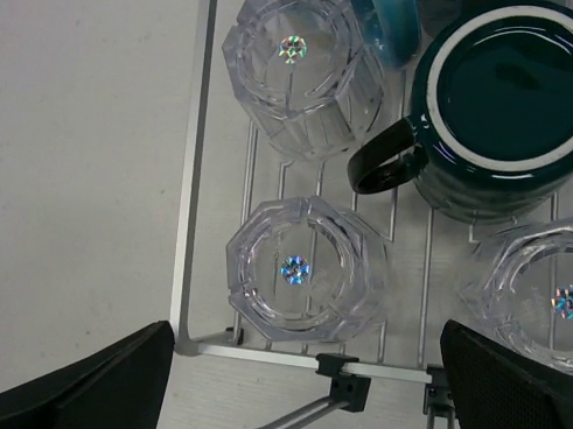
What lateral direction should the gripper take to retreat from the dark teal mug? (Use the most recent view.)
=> left
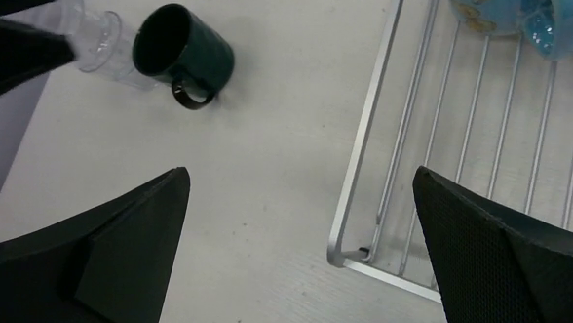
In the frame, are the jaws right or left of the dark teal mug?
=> right
